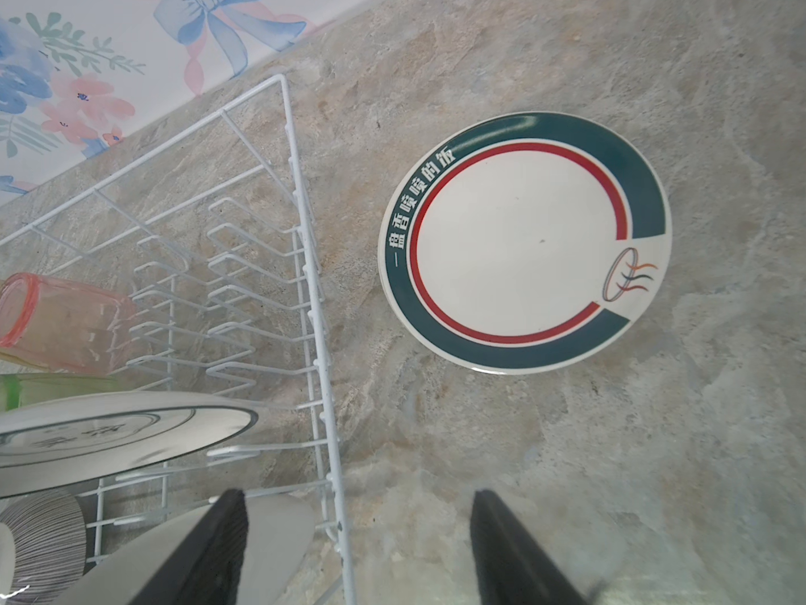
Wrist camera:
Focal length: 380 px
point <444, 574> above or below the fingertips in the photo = below
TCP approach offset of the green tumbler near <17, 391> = 172 mm
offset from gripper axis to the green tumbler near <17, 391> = left: 258 mm; down: 109 mm
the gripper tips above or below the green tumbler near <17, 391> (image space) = below
